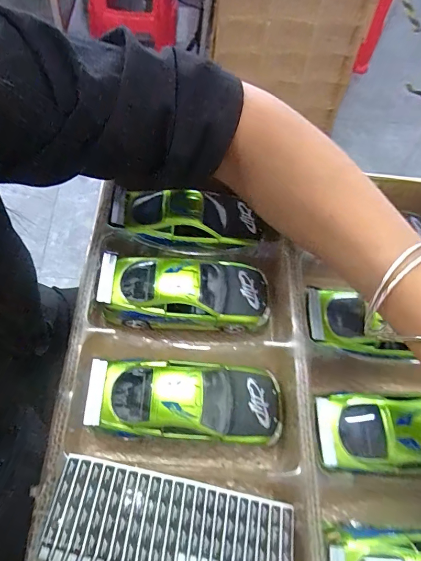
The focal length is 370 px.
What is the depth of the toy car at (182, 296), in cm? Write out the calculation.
Edges: (96, 287), (269, 300)
Actual size ≈ 13.4 cm
Size in the image = √((269 − 96)² + (300 − 287)²) = 173 px
Distance from the camera = focal length × actual size / size in the image = 370 × 13.4 / 173 = 28.7 cm
